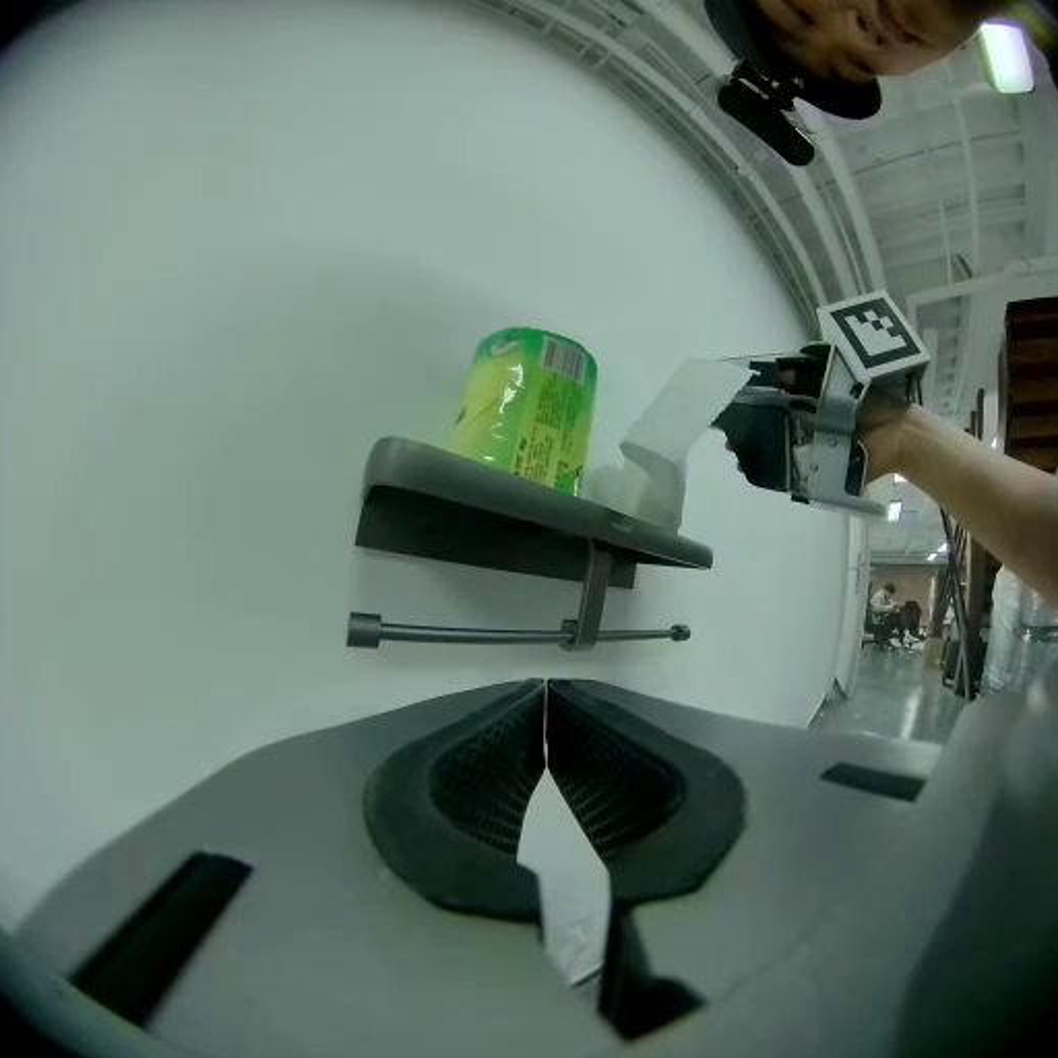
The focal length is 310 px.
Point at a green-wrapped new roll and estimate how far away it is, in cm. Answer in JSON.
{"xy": [532, 408], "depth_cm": 16.7}
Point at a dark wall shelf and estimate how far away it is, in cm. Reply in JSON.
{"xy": [503, 527], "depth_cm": 25.1}
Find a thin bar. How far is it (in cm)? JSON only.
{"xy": [523, 637], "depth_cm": 17.6}
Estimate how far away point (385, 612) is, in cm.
20.1
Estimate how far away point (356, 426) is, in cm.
18.9
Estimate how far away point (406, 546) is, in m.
0.209
